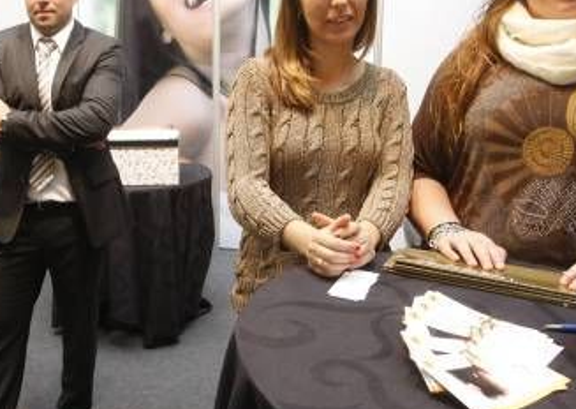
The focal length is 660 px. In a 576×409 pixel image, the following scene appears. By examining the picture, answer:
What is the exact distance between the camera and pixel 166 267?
3036mm

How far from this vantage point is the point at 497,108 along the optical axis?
149 cm

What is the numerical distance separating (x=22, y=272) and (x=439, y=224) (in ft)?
4.28

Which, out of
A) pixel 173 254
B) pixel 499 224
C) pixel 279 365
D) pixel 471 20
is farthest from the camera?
pixel 471 20

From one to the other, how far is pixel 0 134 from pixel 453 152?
50.2 inches

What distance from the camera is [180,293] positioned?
3192 mm

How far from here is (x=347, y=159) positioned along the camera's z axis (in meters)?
1.56

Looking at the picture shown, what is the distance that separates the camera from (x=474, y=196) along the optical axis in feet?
5.13

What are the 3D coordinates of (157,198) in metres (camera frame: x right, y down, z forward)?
(-0.60, -0.03, 2.96)

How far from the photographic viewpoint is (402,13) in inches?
167

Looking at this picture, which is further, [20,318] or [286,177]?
[20,318]

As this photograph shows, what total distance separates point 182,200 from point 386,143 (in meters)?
1.65

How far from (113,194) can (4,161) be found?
0.37m

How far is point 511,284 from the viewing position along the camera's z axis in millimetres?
1326

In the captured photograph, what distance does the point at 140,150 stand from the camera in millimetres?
3087

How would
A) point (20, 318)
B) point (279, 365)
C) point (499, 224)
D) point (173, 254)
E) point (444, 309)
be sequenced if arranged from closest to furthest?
point (279, 365) → point (444, 309) → point (499, 224) → point (20, 318) → point (173, 254)

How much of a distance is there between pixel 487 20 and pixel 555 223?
0.47 metres

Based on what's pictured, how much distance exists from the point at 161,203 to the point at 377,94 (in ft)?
5.29

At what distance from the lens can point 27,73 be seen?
2.01 m

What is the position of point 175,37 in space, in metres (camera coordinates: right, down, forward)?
(-0.78, -1.13, 4.43)

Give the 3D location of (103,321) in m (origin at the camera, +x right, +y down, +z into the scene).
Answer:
(-0.93, 0.58, 3.21)

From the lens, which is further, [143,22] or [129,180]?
[143,22]

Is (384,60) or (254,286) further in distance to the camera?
(384,60)
